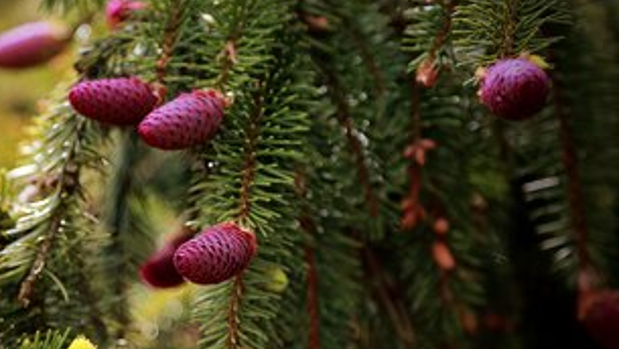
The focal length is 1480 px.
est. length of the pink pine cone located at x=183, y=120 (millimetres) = 40
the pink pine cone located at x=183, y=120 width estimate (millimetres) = 22
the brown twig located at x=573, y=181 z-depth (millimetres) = 828
